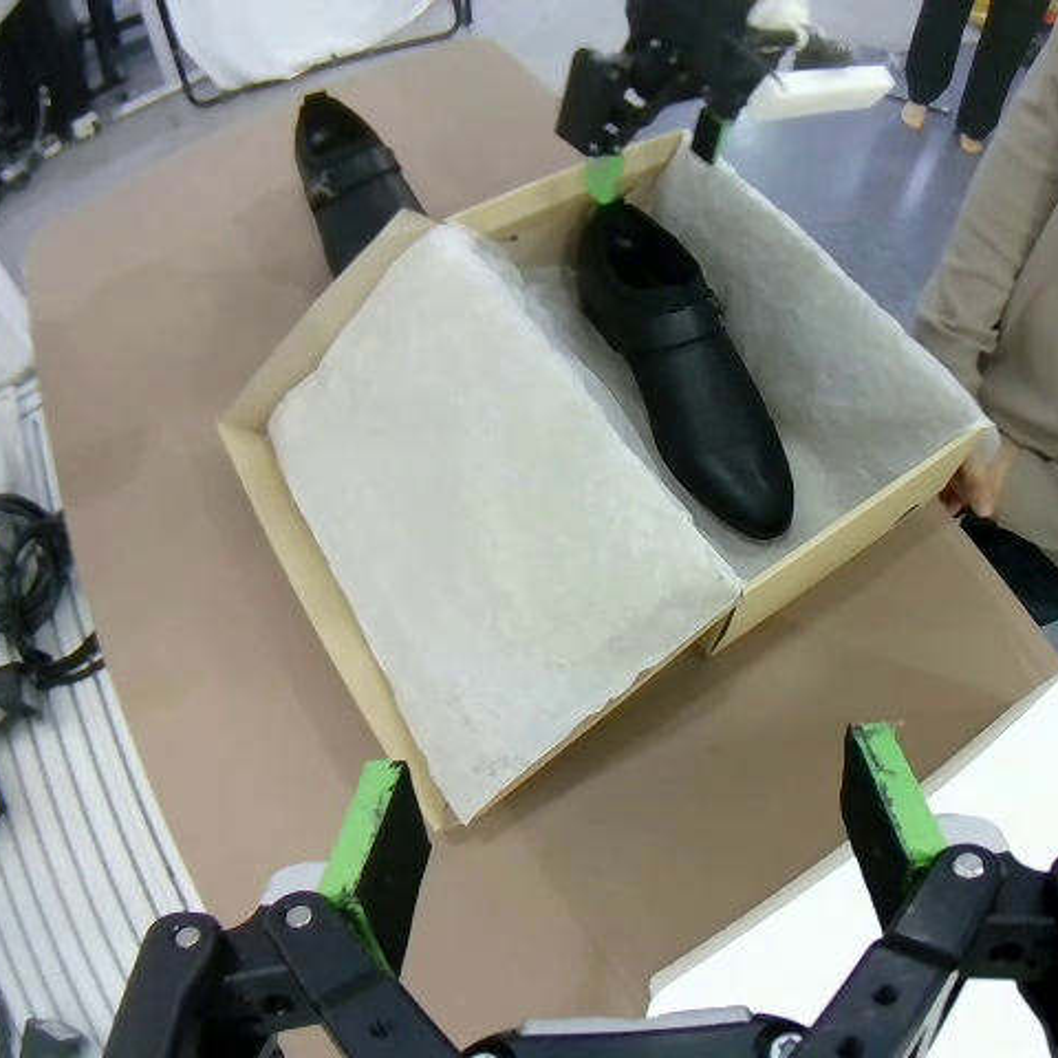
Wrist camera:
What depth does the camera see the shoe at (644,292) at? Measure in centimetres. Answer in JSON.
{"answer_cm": 52.1}
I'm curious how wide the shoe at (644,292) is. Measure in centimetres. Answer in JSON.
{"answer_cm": 7.1}
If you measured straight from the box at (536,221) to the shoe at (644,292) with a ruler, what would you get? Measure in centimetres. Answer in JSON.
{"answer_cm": 11.1}
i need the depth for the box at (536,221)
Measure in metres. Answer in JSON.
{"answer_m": 0.555}
